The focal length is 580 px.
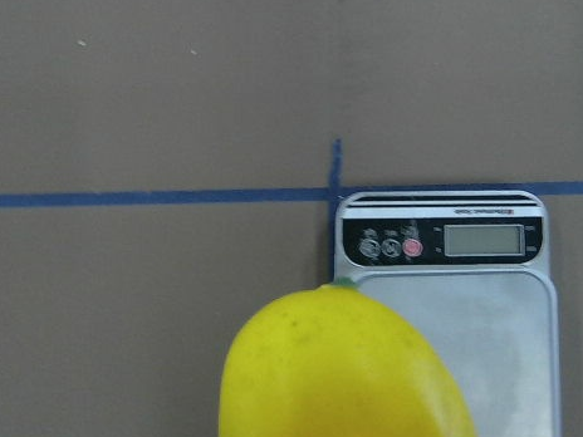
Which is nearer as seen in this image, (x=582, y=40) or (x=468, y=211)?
(x=468, y=211)

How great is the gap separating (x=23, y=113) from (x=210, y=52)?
0.139 metres

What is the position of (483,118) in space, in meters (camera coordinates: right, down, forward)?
(0.142, -0.074, 0.424)

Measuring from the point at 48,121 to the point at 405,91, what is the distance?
0.257m

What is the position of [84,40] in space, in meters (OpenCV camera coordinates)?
(-0.149, -0.128, 0.421)

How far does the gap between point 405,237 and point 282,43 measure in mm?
167

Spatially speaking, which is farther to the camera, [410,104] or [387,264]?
[410,104]

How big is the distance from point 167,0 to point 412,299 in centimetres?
27.5

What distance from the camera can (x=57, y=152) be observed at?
0.417 meters

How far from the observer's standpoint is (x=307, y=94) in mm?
422

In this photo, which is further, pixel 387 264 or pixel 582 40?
pixel 582 40

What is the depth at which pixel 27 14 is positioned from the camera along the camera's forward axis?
421mm

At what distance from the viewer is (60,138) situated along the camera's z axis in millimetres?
418

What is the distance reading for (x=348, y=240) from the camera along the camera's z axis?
0.397 metres

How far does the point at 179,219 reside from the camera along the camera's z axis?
1.369 ft

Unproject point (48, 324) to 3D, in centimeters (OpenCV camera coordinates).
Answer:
(-16.8, 7.3, 41.3)

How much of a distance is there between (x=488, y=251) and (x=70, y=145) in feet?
0.990

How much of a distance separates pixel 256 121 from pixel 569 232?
0.798ft

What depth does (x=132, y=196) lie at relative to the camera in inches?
16.43

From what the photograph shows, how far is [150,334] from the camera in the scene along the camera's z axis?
0.414 meters

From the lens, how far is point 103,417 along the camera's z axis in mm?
412
